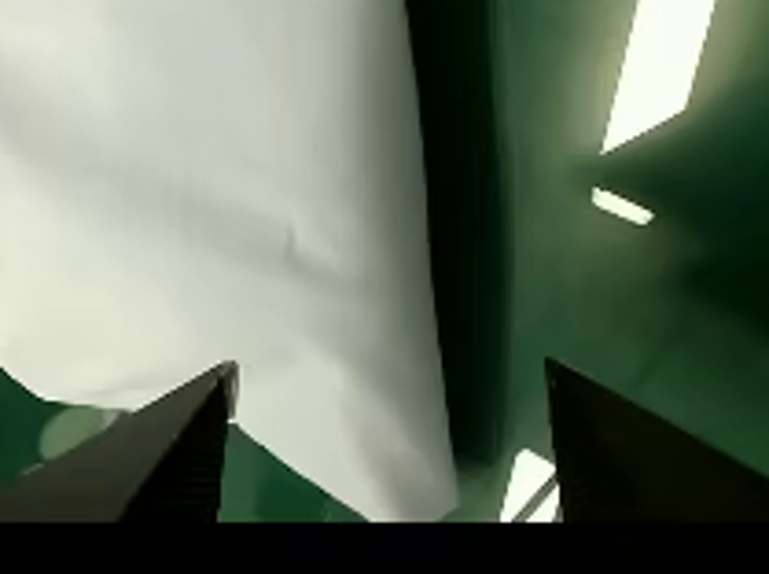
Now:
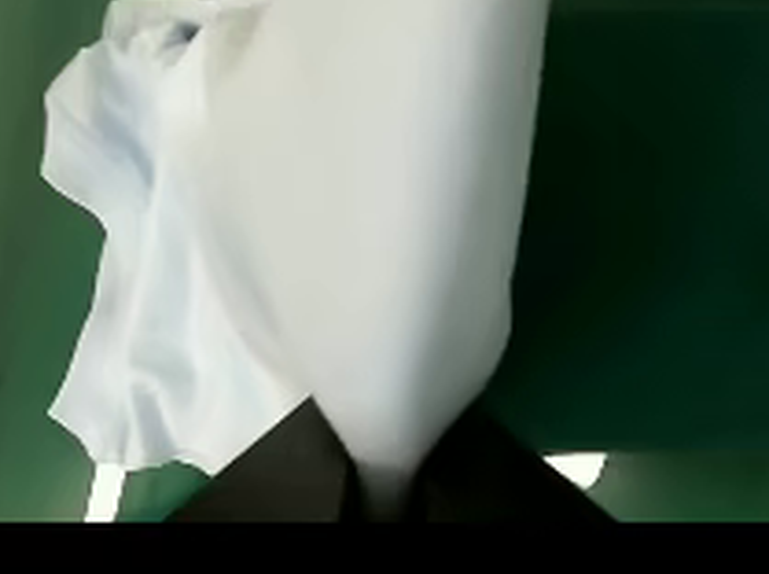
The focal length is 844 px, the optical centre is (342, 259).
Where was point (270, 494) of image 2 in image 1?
on the gripper
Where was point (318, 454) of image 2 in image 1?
on the gripper
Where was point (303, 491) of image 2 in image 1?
on the gripper
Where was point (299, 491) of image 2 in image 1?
on the gripper
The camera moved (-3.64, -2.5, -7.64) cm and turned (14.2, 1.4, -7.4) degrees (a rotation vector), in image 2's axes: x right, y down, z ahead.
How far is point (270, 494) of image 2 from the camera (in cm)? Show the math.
Match in image 1: it moves with the camera, so can't triangulate
Depth by eye ≈ 11.0 cm
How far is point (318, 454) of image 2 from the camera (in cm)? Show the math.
Match in image 1: it moves with the camera, so can't triangulate
Depth by eye ≈ 12.4 cm
